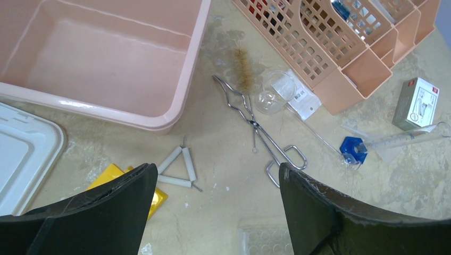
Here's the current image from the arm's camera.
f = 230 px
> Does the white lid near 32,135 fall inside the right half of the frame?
No.
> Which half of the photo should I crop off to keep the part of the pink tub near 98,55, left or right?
Right.
